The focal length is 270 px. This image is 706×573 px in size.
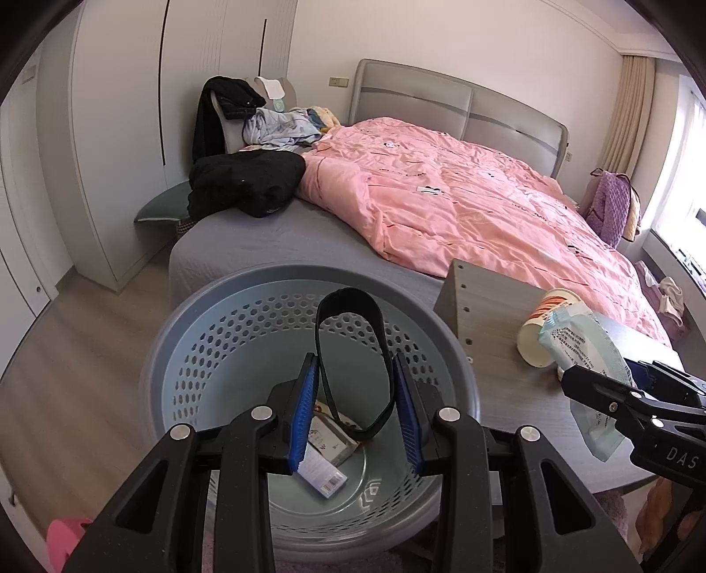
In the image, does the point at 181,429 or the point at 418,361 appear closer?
the point at 181,429

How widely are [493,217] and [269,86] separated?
1676mm

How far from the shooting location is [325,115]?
1.413m

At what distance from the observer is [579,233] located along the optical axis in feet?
3.000

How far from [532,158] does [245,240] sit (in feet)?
7.596

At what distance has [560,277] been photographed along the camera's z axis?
56.4 centimetres

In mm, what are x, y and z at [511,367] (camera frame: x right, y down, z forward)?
(164, 70, 244)

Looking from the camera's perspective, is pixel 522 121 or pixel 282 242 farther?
pixel 522 121

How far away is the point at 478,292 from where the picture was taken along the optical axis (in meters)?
0.323

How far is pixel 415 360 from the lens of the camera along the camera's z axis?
0.272 meters

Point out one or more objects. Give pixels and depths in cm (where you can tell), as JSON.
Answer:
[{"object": "black band", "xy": [351, 366]}, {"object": "round blue-grey basket", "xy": [185, 353], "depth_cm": 20.7}, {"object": "wrapper", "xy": [583, 344], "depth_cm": 11.9}]

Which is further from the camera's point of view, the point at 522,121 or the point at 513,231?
the point at 522,121

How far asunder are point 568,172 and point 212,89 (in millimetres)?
2753

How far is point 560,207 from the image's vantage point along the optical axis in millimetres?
1185

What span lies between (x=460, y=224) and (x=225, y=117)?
1.262m

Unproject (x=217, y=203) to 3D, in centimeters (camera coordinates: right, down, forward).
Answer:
(-37.3, -26.5, 63.7)

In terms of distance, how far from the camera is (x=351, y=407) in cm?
36.1

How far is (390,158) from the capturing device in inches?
42.52
